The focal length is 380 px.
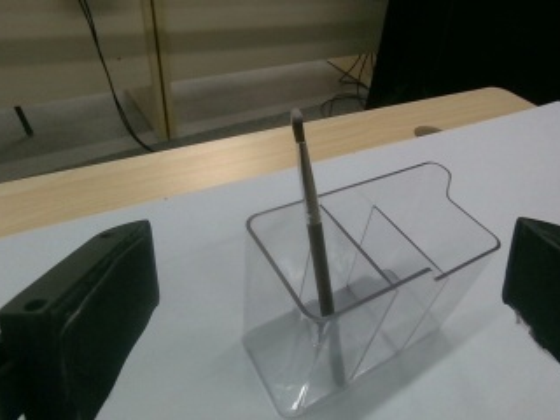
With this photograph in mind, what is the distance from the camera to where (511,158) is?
0.43 metres

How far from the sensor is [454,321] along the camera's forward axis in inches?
10.30

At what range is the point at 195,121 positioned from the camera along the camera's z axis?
1.64 metres

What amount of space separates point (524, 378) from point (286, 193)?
0.22 metres

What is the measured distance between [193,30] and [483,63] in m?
0.98

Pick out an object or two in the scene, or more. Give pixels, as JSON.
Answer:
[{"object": "holder", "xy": [412, 263]}]

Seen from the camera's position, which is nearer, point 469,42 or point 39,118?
point 469,42

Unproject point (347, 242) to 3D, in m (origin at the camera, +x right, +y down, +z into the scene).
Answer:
(0.032, 0.015, 0.180)

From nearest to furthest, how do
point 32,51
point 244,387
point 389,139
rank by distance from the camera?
point 244,387
point 389,139
point 32,51

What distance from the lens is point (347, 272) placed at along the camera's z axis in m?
0.18

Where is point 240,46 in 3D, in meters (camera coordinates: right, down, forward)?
(-0.149, -0.622, 1.445)

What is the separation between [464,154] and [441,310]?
265 mm

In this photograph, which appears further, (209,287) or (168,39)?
(168,39)

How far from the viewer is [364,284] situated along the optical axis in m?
0.18

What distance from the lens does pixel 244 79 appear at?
6.438ft

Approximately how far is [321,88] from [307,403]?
195.2 centimetres

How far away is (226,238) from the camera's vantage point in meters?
0.30

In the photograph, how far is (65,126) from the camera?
5.080ft
